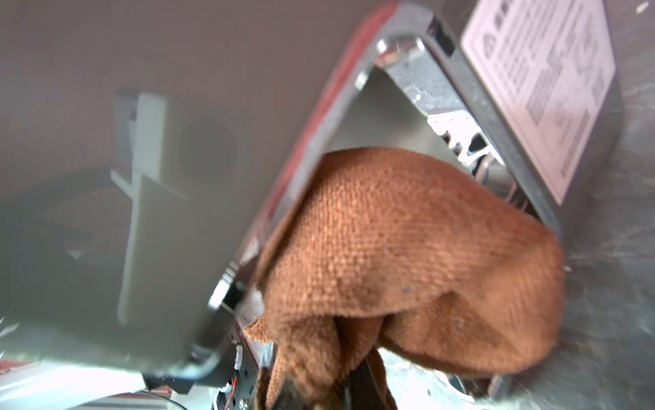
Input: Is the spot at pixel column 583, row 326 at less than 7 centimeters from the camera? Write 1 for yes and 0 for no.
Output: 0
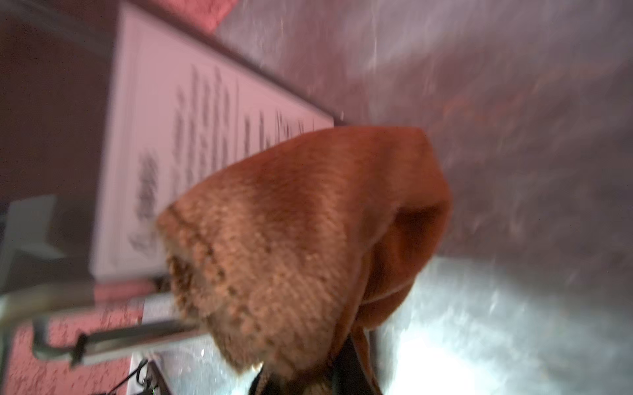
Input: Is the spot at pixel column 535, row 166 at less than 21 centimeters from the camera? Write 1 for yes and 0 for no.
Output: 1
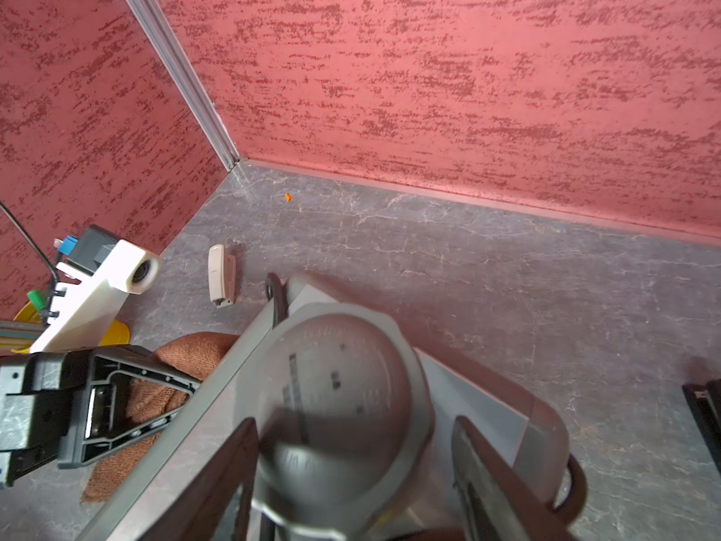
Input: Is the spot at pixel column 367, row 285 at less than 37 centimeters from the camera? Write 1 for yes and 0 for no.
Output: 0
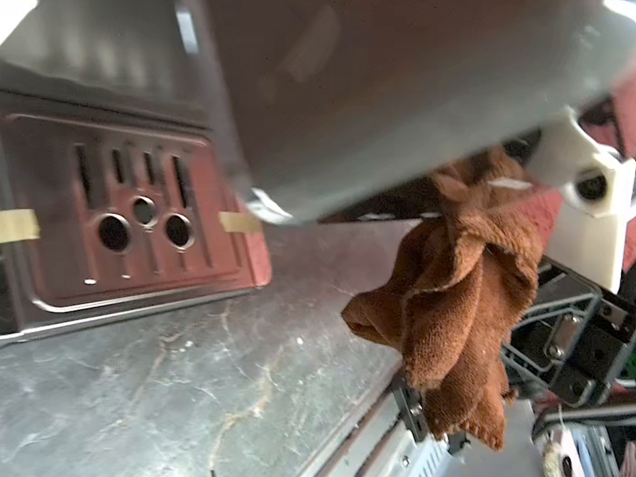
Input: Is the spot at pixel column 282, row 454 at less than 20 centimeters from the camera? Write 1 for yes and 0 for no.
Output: 0
